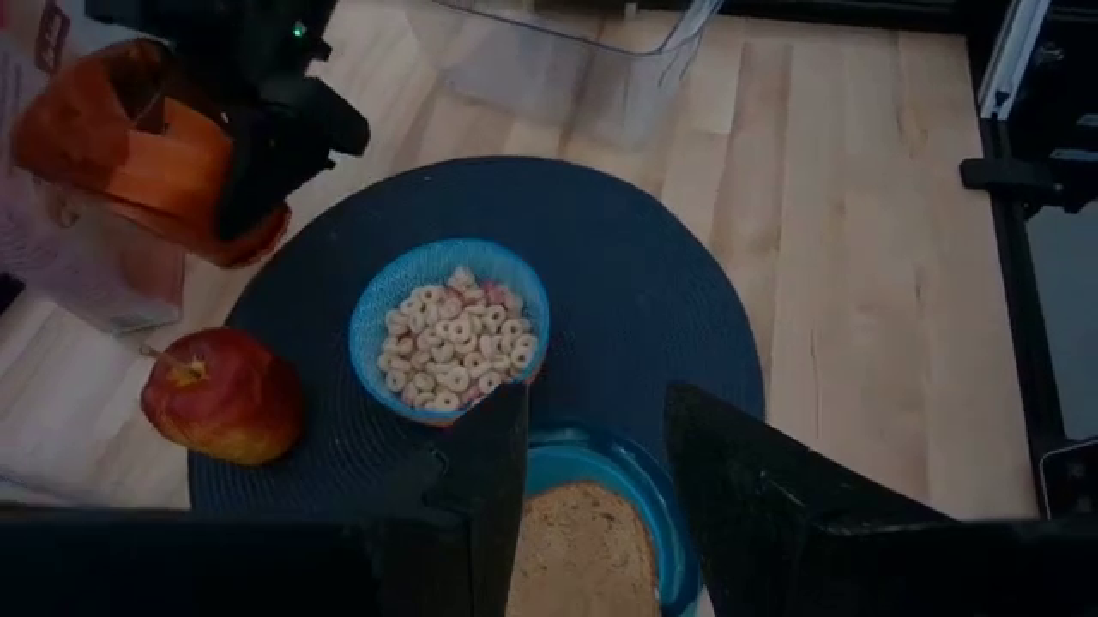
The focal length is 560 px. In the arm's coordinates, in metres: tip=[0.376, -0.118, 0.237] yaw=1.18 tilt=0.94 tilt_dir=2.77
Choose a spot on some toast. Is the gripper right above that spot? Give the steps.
Toast: at (584, 552)
Spot straight below the gripper: (584, 585)
Offset right in the picture: about 0.001 m
Offset up in the picture: about 0.017 m
Picture right, in the arm's axes = (cos(yaw), sin(yaw)) = (cos(1.18), sin(1.18)) = (0.381, 0.925)
Picture up, in the arm's axes = (-sin(yaw), cos(yaw)) = (-0.925, 0.381)
Move = offset right * picture right + offset up * picture up = 0.001 * (0.381, 0.925) + 0.017 * (-0.925, 0.381) = (-0.015, 0.007) m
Goal = tip + move = (0.376, -0.118) + (-0.015, 0.007) = (0.361, -0.111) m
Distance to move = sqrt((-0.015)^2 + 0.007^2) = 0.017 m
Lined up (within 0.02 m)? 0.017 < 0.02, so yes
